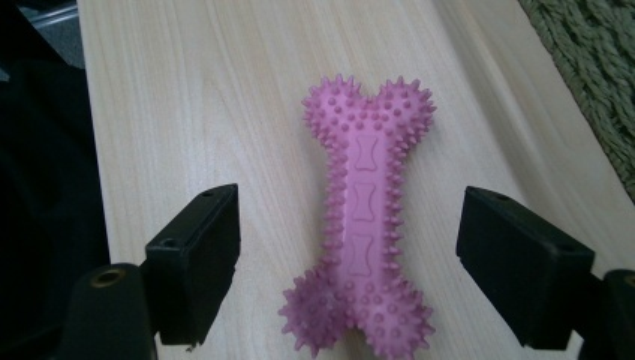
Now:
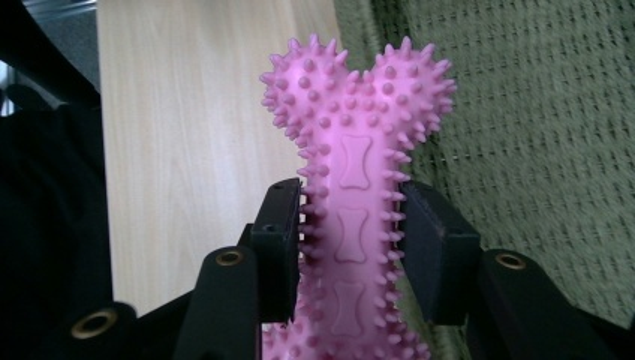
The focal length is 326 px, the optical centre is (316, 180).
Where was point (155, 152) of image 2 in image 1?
[172, 69]
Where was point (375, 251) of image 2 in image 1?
moved
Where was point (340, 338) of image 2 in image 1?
moved
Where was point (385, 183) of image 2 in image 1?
moved
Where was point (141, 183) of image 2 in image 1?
[153, 119]
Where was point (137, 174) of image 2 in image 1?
[144, 106]
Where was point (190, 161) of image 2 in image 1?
[235, 74]
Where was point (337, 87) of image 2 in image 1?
moved
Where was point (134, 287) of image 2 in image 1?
hidden
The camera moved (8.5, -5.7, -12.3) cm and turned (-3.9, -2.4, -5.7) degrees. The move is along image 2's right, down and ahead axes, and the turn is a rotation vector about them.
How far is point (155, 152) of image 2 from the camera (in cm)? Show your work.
In image 1: (172, 69)
Lens distortion: small
Corrected for the turn = (172, 69) rotated by (3.9, 2.4, 5.7) degrees = (197, 32)
Parallax in y = 32 − 152 = -120 px
Pixels from centre = 32 − 180 = -148 px
Depth = (focal length × move down − pixels from centre × move ahead) / parallax = (326 × (-5.7) − (-148) × (-12.3)) / (-120) = (-1858.2 − 1820.4) / (-120) = -3678.6 / (-120) = 30.7 cm
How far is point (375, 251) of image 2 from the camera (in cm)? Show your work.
In image 1: it moved, so can't triangulate
Estimated depth ≈ 7.7 cm
